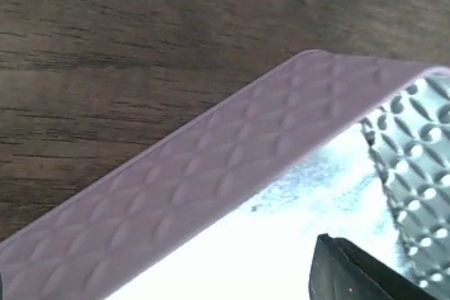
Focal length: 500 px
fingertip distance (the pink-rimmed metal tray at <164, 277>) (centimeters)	7.0
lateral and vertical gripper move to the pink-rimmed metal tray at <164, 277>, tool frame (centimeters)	0.3 right and 5.1 down
